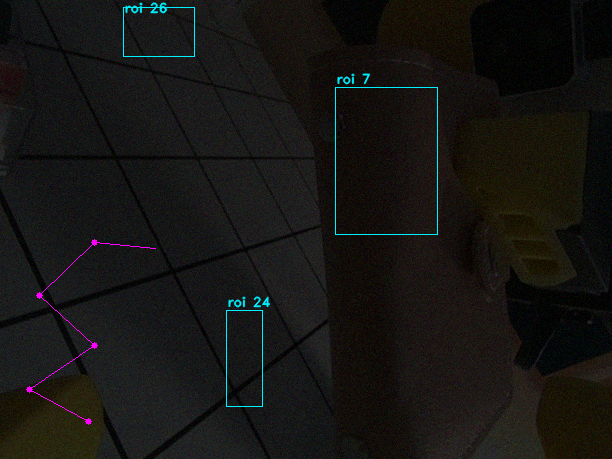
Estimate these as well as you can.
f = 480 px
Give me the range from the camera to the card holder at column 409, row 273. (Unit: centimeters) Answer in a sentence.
The card holder at column 409, row 273 has a depth from the camera of 10.9 centimeters.

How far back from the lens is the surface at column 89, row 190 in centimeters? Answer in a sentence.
Seen from the camera, the surface at column 89, row 190 lies at a depth of 33.1 centimeters.

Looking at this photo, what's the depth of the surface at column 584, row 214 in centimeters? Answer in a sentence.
Relative to the camera, the surface at column 584, row 214 sits at a depth of 12.8 centimeters.

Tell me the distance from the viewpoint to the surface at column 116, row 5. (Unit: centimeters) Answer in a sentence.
Looking through the camera, the surface at column 116, row 5 is about 47.7 centimeters away.

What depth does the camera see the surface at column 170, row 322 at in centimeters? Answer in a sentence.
The z-distance from the camera to the surface at column 170, row 322 is 33.2 centimeters.

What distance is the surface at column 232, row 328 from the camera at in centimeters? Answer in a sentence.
The camera is separated from the surface at column 232, row 328 by 38.0 centimeters.

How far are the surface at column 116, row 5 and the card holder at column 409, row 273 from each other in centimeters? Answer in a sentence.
The distance from the surface at column 116, row 5 to the card holder at column 409, row 273 is 48.7 centimeters.

